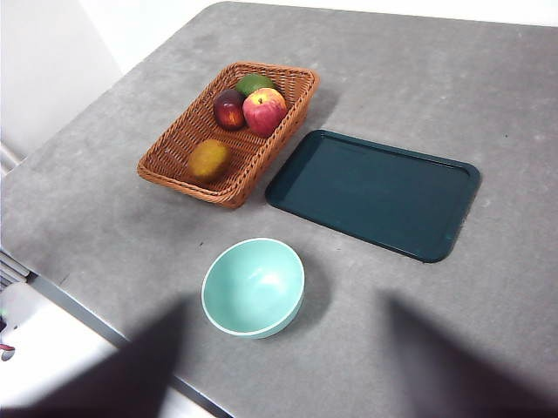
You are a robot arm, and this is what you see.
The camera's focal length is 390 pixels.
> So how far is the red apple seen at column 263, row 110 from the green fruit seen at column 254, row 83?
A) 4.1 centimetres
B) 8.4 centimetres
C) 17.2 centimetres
B) 8.4 centimetres
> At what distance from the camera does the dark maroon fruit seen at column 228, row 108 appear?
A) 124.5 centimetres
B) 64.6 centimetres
B) 64.6 centimetres
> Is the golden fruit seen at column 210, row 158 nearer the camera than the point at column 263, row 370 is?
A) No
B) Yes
A) No
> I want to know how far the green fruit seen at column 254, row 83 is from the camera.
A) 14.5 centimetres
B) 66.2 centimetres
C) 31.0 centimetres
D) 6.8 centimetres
B) 66.2 centimetres
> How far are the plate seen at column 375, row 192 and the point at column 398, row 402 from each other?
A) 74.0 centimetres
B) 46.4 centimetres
B) 46.4 centimetres
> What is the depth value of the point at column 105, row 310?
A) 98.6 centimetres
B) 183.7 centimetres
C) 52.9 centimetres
C) 52.9 centimetres
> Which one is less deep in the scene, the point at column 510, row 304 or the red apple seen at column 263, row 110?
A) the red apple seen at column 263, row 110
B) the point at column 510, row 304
B) the point at column 510, row 304
